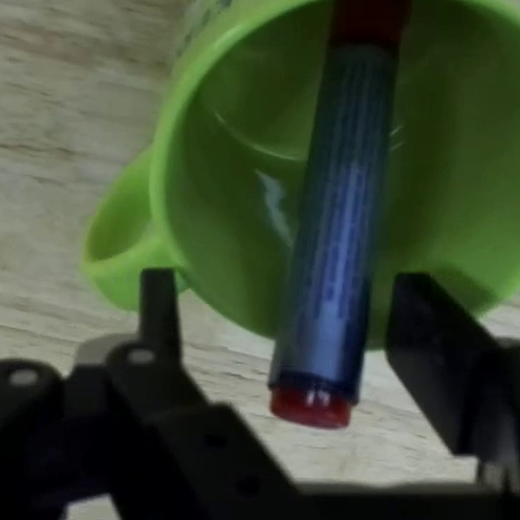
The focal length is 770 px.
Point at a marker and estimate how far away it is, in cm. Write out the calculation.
Position in the image: (325, 309)
Edge pixels: (300, 201), (379, 213)
Apparent size = sqrt((379 - 300)**2 + (213 - 201)**2) = 80 px
True size ~ 1.7 cm
Distance from the camera = focal length * true size / apparent size = 770 * 1.7 / 80 = 16.4 cm
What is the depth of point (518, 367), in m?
0.121
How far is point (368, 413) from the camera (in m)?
0.312
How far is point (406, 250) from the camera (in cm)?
20.0
